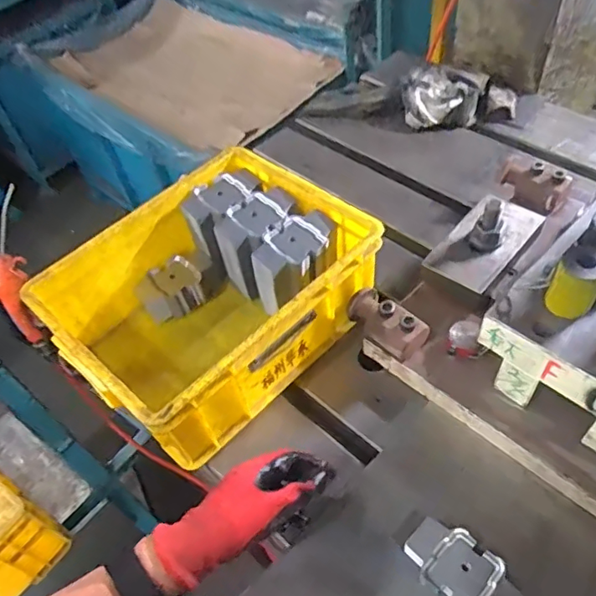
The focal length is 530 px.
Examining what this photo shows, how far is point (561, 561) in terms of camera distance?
46.5 cm

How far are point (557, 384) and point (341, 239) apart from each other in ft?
0.99

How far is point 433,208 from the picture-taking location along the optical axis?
31.59 inches

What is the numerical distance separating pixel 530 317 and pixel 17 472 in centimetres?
121.8

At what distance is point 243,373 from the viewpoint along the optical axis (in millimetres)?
551

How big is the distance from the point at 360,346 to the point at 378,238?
0.14 meters

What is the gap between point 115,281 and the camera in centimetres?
70.9

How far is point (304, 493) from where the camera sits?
1.480 ft

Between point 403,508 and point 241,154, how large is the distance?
527mm

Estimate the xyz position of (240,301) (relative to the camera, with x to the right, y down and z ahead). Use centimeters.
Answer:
(-7.7, 0.7, 71.6)

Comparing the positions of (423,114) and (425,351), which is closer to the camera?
(425,351)

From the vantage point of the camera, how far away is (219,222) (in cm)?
68.9

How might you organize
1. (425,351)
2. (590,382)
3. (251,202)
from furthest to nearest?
(251,202) > (425,351) > (590,382)

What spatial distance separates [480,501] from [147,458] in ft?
2.77

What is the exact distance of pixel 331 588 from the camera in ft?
1.55

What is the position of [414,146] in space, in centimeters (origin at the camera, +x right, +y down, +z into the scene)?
(19.4, -24.6, 90.8)

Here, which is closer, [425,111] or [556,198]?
[556,198]

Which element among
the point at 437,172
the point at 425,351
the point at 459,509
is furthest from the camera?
the point at 437,172

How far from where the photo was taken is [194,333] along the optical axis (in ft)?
2.31

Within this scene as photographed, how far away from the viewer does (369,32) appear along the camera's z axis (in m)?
2.17

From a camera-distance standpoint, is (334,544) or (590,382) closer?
(590,382)

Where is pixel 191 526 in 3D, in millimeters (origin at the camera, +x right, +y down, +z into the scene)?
(-90, 191, 424)

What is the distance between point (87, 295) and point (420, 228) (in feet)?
1.58
